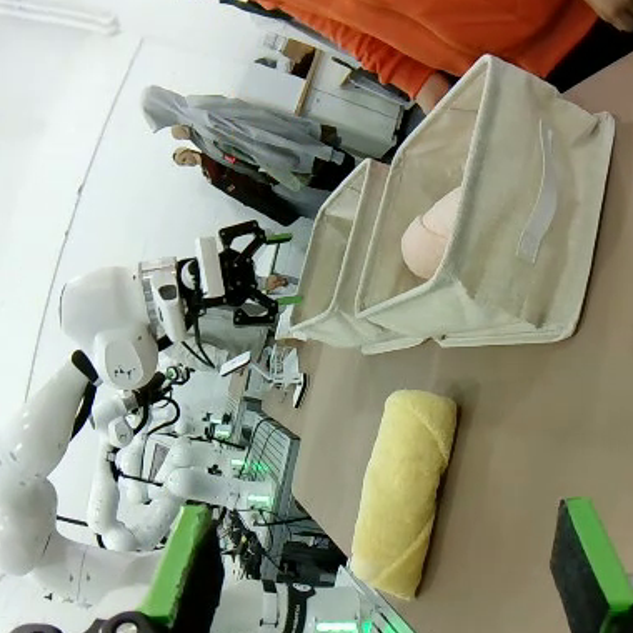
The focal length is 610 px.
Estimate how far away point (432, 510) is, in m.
0.625
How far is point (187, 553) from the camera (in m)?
0.126
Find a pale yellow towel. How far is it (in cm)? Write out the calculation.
Position in the image: (403, 490)
Edge pixels: (378, 590), (426, 391)
Apparent size = √((426 − 378)² + (590 − 391)²) = 205 px
True size ≈ 21.5 cm
Distance from the camera = focal length × true size / apparent size = 610 × 21.5 / 205 = 64.0 cm
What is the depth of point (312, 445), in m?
1.196
